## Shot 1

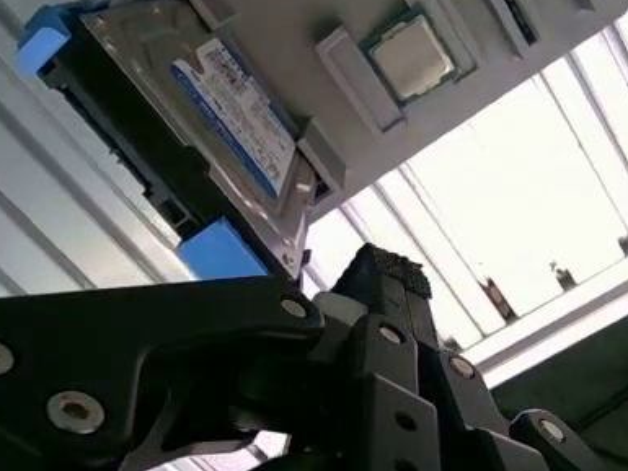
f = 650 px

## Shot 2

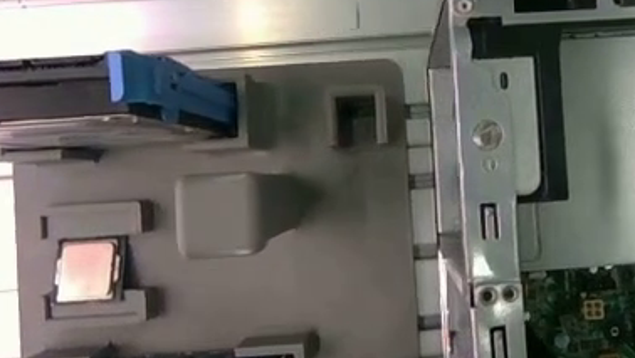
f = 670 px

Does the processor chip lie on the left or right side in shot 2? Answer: left
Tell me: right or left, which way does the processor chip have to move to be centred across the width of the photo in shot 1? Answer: left
